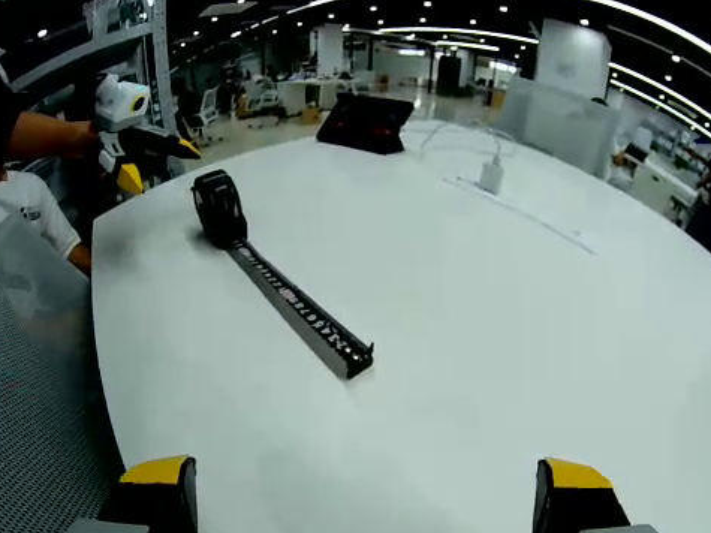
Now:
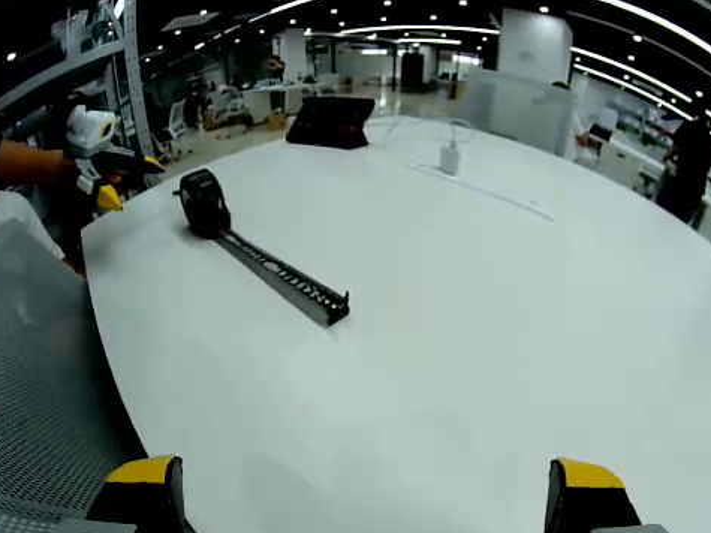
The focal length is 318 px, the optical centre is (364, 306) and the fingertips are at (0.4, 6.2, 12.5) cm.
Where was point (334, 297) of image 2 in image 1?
[357, 345]
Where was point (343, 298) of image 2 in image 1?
[367, 349]
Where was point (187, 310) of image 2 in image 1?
[190, 335]
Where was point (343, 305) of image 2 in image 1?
[366, 357]
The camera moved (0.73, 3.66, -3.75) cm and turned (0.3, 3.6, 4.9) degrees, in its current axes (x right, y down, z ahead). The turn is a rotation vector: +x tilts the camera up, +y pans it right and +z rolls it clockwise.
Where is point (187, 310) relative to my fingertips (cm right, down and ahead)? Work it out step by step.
Same point in image 1: (190, 335)
Lens distortion: too large to triangulate
Depth ≈ 27.9 cm
Right of the camera ≈ -17.5 cm
Down from the camera ≈ 0.4 cm
Offset = (right, down, depth) - fingertips = (-17.5, 0.4, 27.9) - (0.4, 6.2, 12.5) = (-17.9, -5.8, 15.4) cm
Between the fingers? no
